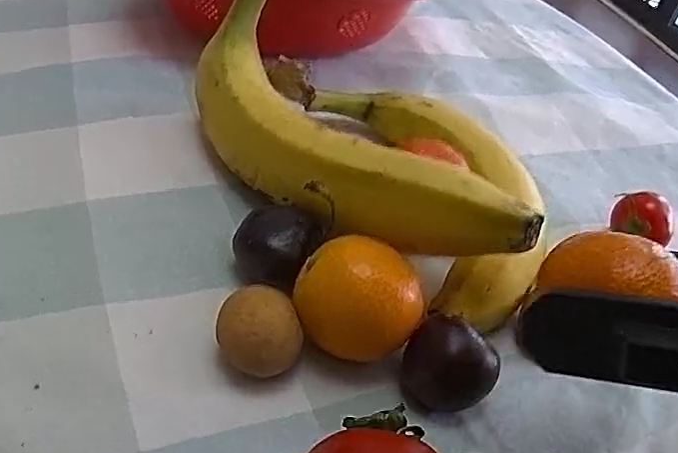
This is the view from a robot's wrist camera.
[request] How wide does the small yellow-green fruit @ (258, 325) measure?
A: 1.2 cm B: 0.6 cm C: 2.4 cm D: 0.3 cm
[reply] C
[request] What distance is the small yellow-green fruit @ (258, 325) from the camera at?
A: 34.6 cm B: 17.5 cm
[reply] B
